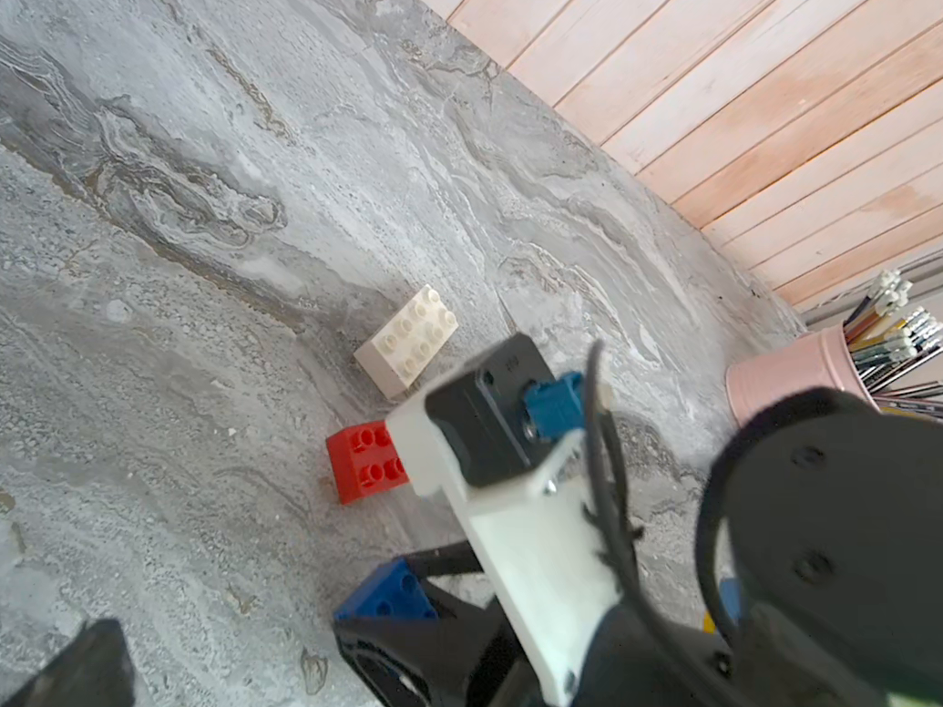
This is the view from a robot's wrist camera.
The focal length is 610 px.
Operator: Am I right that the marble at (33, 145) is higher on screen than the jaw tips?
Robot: Yes.
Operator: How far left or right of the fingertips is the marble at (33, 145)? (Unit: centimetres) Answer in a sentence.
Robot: The arm's lateral step to align the jaws with the marble at (33, 145) is 17.8 cm to the left.
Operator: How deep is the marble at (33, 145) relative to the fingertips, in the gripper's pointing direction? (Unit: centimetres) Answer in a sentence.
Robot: The axial distance from the jaws to the marble at (33, 145) is 20.9 cm.
